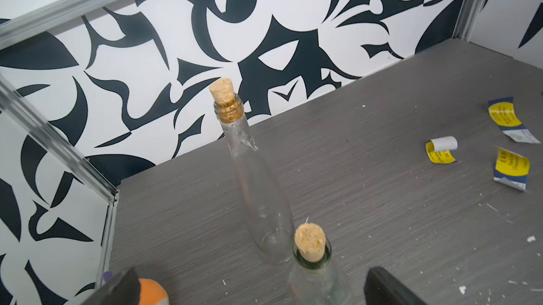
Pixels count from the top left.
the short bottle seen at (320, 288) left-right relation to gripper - right
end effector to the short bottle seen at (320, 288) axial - 3 in
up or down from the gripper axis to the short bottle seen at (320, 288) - down
